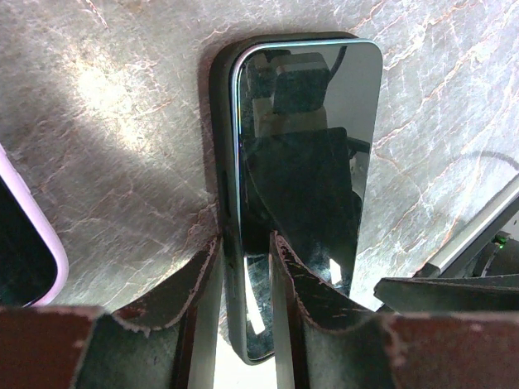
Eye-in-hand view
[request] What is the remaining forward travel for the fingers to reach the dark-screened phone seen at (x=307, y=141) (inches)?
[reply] Approximately 1.3 inches.
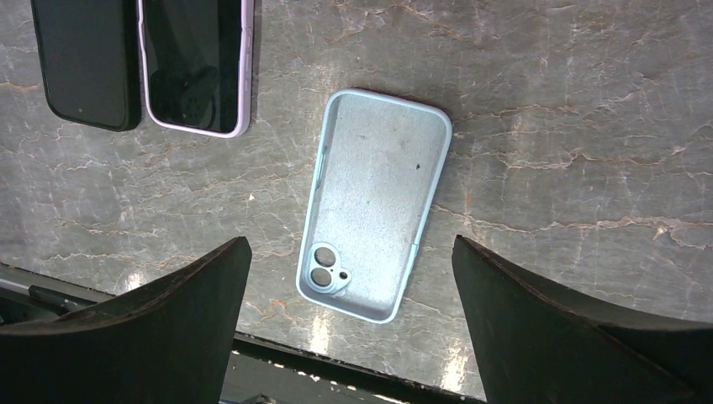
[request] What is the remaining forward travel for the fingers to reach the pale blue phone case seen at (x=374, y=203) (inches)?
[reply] Approximately 2.8 inches.
